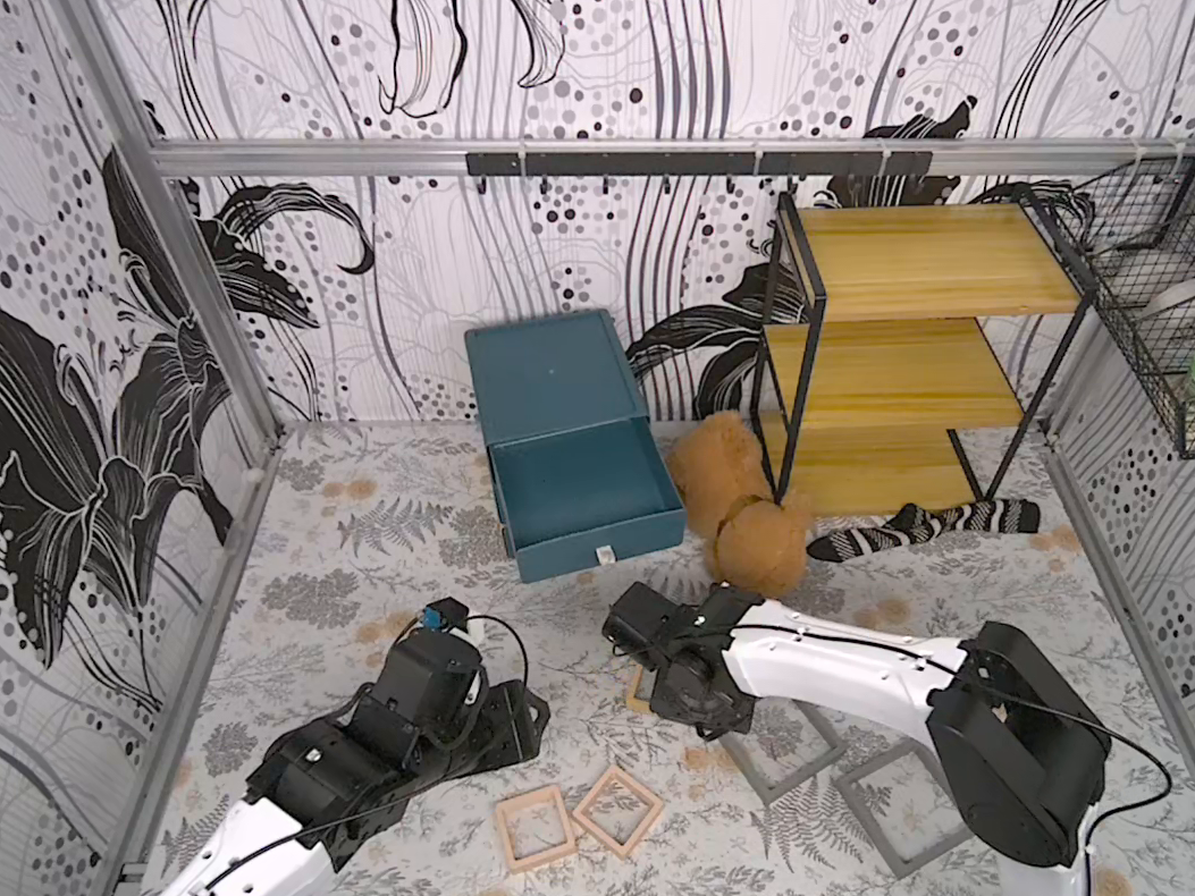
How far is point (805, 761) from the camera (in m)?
0.91
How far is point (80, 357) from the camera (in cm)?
84.5
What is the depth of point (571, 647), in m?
1.00
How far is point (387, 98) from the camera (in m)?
0.91
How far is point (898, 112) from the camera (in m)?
0.93
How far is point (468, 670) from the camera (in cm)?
58.9
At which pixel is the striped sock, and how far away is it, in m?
(912, 523), 1.101 m
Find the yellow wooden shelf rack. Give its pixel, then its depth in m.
(1009, 269), 0.943 m
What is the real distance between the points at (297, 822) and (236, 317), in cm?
82.9
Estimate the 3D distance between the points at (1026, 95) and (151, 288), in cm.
101.9
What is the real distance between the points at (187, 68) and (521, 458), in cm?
54.0
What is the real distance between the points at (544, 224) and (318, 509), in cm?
49.3
